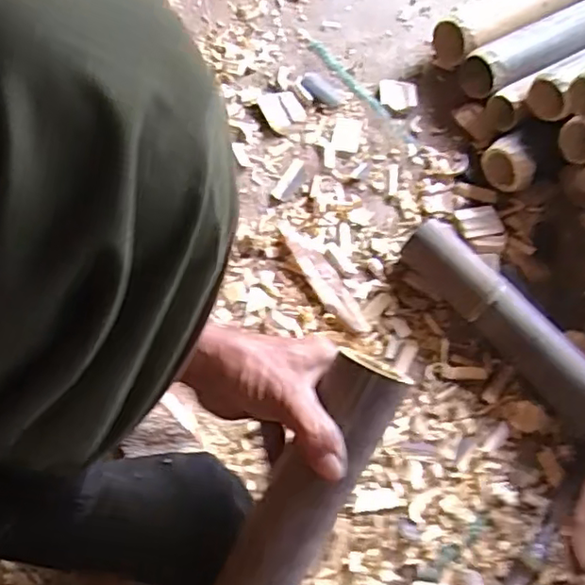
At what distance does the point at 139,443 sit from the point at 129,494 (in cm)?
6.7

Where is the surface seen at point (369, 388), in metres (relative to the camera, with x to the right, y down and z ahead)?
(0.051, 0.064, 0.417)

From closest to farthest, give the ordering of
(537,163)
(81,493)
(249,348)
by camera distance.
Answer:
(81,493), (249,348), (537,163)

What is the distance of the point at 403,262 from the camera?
69.3cm

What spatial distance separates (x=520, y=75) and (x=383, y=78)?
0.565 feet

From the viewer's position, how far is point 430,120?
79.4 cm

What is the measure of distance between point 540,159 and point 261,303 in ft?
1.28

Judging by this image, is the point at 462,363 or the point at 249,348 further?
the point at 462,363

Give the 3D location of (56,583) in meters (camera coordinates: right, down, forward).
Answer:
(-0.206, 0.251, 0.526)

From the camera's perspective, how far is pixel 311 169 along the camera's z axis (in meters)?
0.74

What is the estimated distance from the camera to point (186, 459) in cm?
51.9

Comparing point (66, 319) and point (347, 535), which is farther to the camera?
point (347, 535)

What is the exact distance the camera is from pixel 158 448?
0.54 metres

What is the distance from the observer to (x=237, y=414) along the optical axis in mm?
455

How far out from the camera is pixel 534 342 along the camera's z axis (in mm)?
624

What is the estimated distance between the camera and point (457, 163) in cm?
75.6

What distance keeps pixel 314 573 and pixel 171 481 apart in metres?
0.17

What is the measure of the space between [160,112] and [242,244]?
508mm

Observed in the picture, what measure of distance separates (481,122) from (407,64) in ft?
0.46

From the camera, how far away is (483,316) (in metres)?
0.64

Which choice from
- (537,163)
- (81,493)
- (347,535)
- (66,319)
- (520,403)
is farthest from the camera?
(537,163)

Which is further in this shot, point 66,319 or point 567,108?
point 567,108

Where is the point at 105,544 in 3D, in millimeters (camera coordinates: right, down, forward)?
(-143, 190, 460)
